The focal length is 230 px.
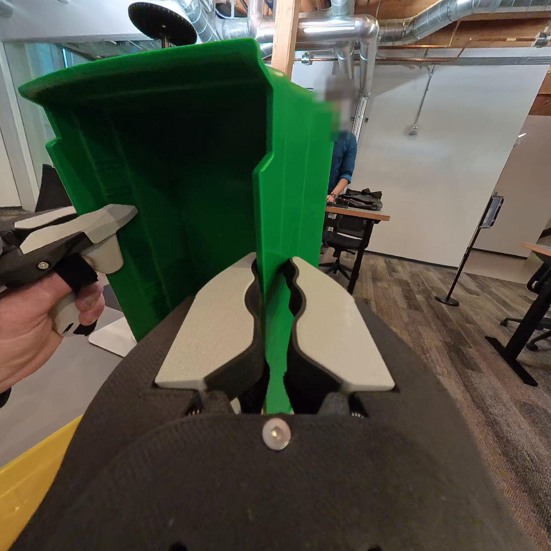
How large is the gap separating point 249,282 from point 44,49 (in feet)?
20.777

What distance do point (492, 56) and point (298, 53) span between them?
2571 mm

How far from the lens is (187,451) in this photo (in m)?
0.046

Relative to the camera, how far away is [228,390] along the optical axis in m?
0.067

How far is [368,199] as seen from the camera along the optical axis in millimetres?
1809

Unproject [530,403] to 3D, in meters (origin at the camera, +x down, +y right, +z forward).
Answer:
(0.789, 1.572, 1.424)

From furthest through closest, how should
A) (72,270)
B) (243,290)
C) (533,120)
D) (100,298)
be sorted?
1. (533,120)
2. (100,298)
3. (72,270)
4. (243,290)

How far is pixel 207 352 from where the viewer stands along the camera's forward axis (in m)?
0.071

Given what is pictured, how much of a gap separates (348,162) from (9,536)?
2.529 m

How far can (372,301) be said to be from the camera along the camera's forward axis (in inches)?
98.73

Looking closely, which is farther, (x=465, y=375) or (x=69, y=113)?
(x=465, y=375)

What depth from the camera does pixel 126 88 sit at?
5.85 inches

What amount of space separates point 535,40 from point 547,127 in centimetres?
411.5

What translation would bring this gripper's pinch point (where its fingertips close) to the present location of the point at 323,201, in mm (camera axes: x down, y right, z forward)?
(-45, 35, 28)

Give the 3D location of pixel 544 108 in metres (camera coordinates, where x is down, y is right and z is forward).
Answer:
(-3.285, 5.305, 4.558)

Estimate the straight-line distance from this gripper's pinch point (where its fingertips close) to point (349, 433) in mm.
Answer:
105

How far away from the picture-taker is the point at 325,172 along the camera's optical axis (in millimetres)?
162

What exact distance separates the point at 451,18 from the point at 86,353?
12.158ft

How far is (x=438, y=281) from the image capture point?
11.185ft

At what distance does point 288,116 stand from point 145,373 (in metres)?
0.111

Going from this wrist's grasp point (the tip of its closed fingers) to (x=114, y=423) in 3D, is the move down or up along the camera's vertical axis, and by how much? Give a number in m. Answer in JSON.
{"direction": "down", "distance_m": 0.044}

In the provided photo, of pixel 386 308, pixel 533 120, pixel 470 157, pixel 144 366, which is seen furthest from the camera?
pixel 533 120

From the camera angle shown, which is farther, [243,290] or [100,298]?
[100,298]

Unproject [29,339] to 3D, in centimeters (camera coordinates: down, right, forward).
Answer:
(5.4, -20.4, 19.2)

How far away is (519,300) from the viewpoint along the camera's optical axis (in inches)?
122.56

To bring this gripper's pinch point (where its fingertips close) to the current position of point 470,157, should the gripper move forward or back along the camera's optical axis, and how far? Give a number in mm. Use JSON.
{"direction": "forward", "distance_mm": 3387}

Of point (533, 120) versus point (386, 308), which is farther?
point (533, 120)
